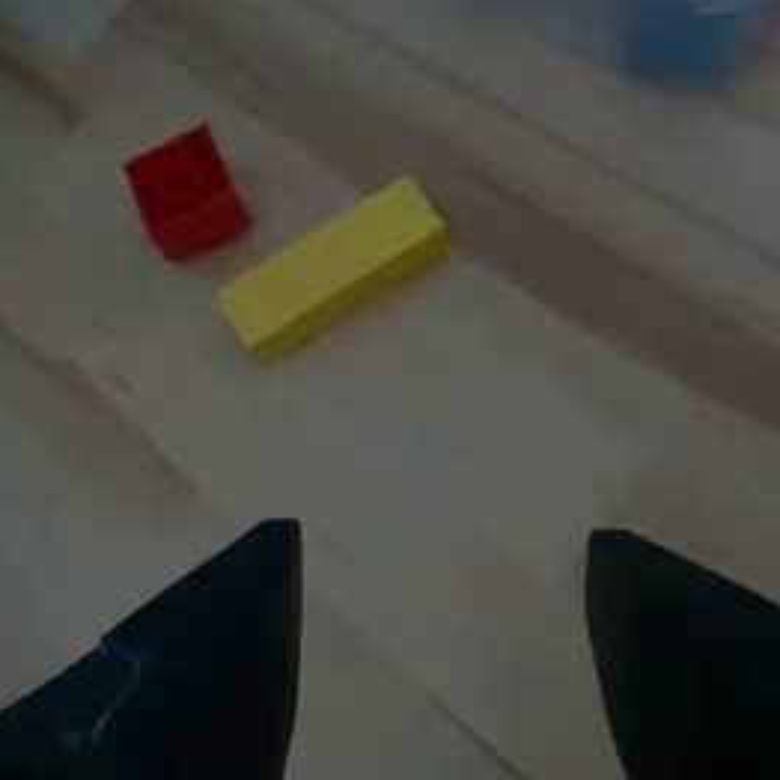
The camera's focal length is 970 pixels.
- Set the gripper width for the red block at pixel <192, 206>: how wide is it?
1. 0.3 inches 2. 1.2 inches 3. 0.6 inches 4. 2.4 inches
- 2.
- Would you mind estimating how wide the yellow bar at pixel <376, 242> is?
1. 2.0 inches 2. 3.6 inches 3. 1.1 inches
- 3.
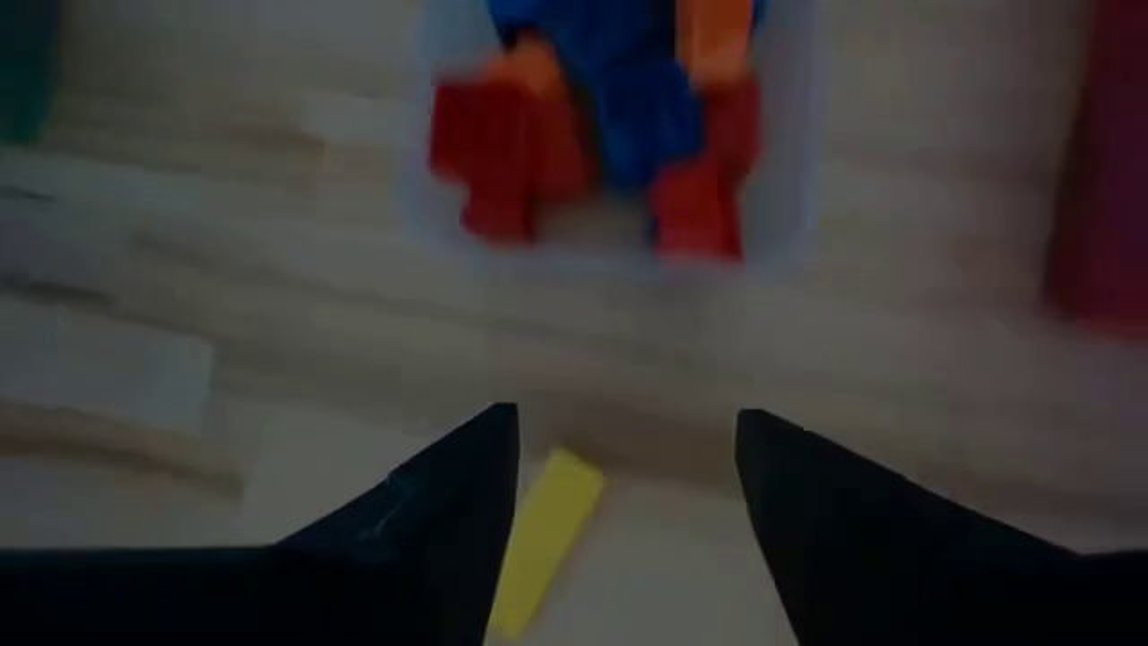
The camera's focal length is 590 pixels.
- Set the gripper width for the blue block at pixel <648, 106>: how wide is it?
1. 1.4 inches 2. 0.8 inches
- 1.
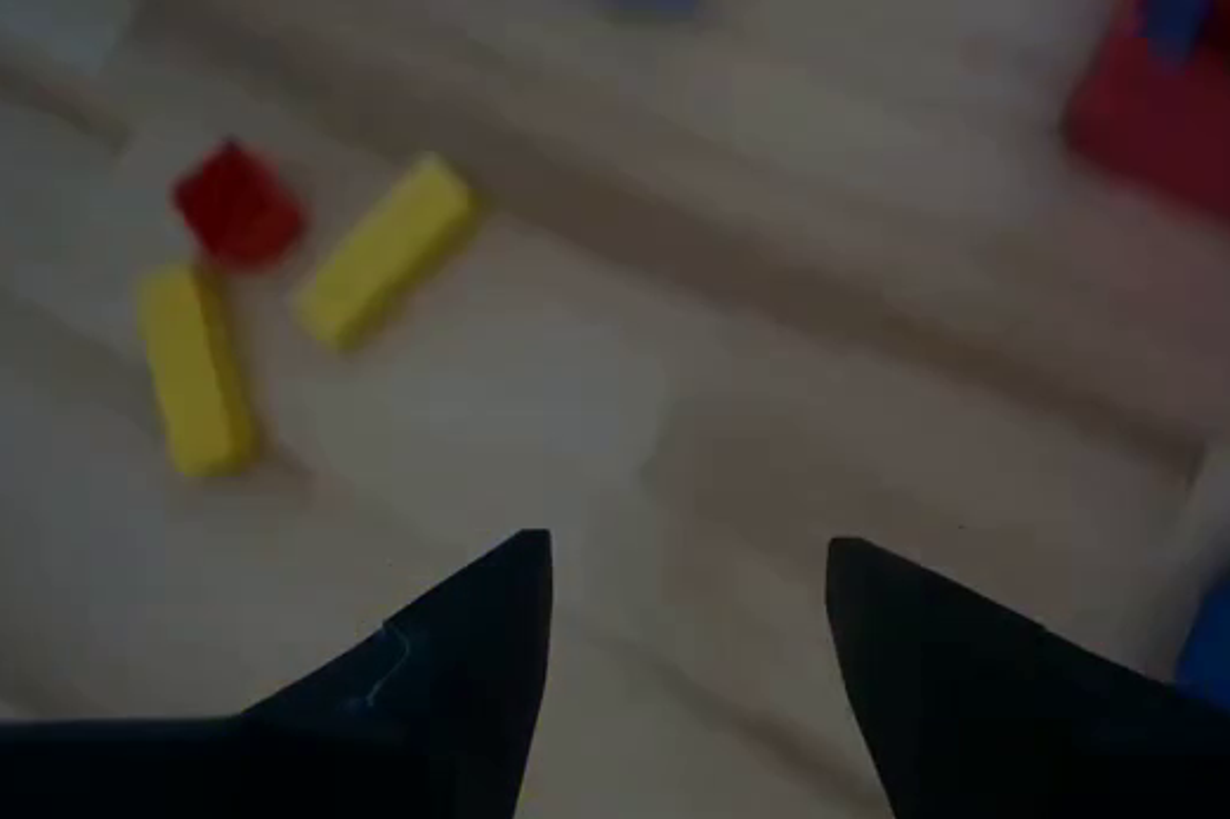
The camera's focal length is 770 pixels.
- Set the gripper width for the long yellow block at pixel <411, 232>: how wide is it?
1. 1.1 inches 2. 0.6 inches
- 1.
